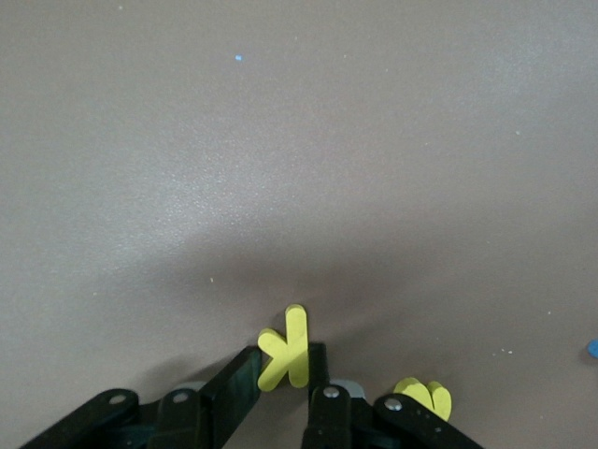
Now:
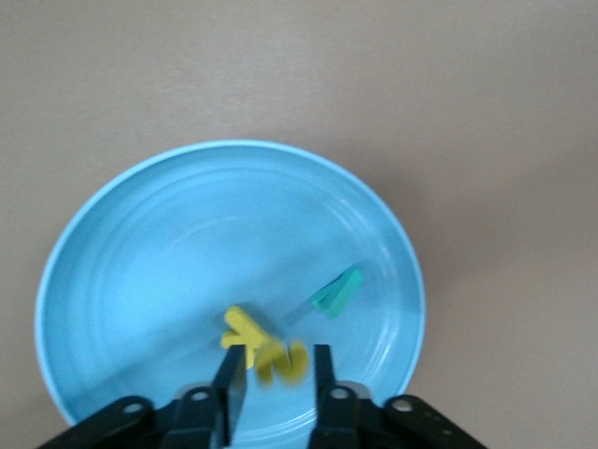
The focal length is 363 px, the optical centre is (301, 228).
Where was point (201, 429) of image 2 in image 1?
on the gripper
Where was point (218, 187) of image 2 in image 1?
out of view
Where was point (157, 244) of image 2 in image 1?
out of view
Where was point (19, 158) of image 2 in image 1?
out of view
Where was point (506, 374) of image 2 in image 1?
out of view
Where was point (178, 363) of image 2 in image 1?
out of view
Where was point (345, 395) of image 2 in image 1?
on the gripper
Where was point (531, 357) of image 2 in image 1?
out of view
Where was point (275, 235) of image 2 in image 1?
out of view
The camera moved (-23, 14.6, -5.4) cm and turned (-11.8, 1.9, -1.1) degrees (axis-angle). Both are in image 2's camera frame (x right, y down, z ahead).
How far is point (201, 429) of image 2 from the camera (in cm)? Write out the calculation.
Match in image 1: it moves with the camera, so can't triangulate
Estimated depth ≈ 9.3 cm
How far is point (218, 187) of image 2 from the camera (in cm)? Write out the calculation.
Match in image 1: out of view, so can't triangulate
Estimated depth ≈ 18.7 cm
